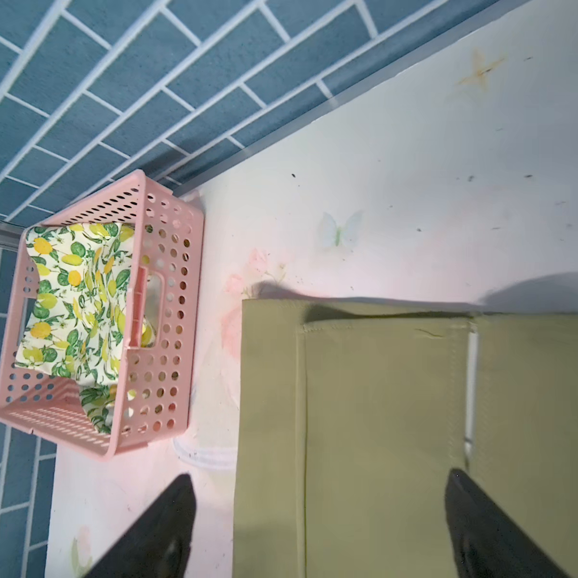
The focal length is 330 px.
Prompt: Left or right: where is the pink basket at (166, 309) relative to the jaws?
Response: Left.

Prompt: Tell me the distance from the viewpoint to the pink basket at (166, 309). Round it.
Response: 13 inches.

